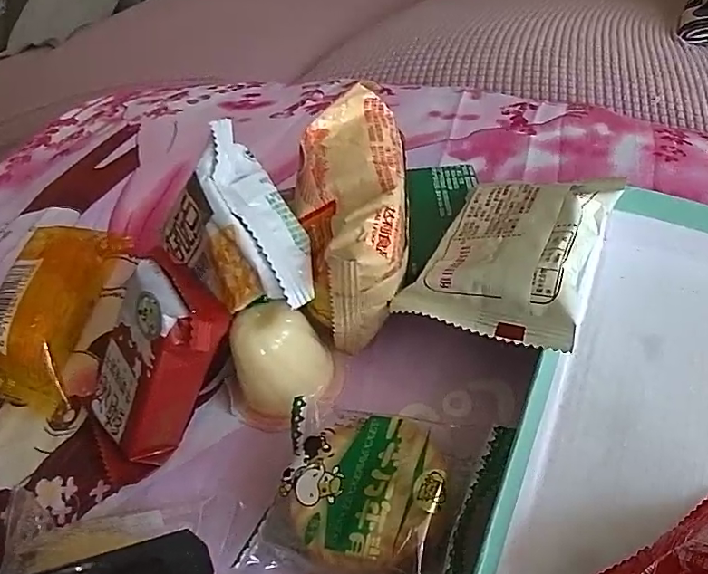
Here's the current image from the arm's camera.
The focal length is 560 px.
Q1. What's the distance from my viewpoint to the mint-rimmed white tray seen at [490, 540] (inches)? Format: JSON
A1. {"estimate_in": 5}

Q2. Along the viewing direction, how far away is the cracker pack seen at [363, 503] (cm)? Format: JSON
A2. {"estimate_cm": 15}

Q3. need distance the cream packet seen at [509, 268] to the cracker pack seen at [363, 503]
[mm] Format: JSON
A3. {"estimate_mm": 84}

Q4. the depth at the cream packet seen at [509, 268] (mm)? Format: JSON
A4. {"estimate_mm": 171}

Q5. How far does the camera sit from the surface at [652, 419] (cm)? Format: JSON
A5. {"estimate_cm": 17}

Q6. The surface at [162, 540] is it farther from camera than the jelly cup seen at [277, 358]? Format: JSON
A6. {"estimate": false}

